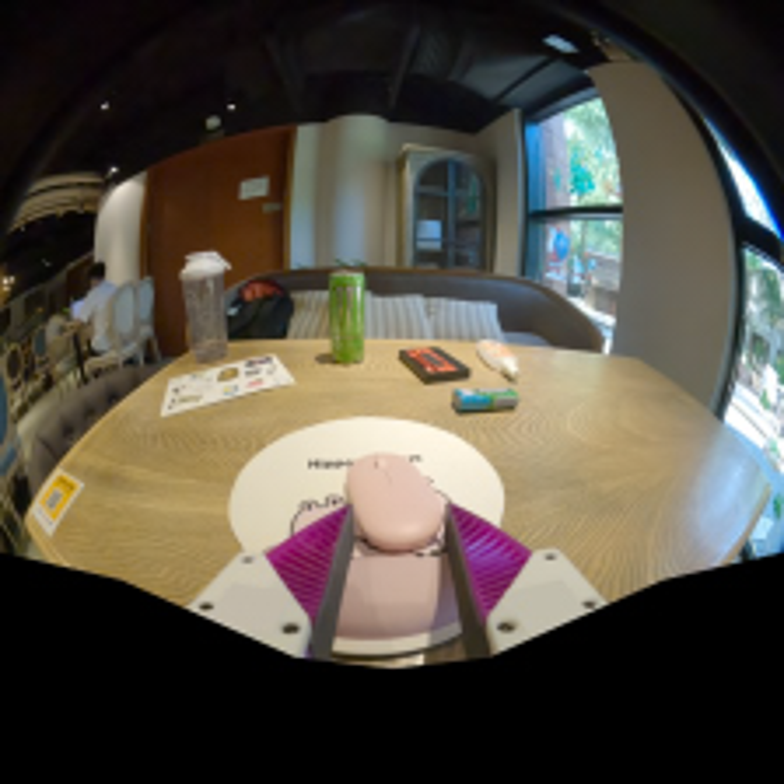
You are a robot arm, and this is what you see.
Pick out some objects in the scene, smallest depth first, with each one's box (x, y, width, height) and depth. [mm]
white round placemat: [228, 416, 276, 238], 255 mm
white paper sheet: [161, 354, 133, 62], 434 mm
clear plastic bottle: [178, 252, 53, 112], 453 mm
green can: [329, 270, 35, 94], 458 mm
black red cassette box: [399, 346, 70, 39], 469 mm
clear plastic bottle: [476, 340, 42, 42], 507 mm
striped cushion: [364, 290, 70, 50], 1299 mm
striped cushion: [427, 298, 77, 45], 1316 mm
black backpack: [228, 280, 66, 60], 1355 mm
striped cushion: [287, 290, 42, 50], 1386 mm
white chair: [136, 276, 25, 88], 2185 mm

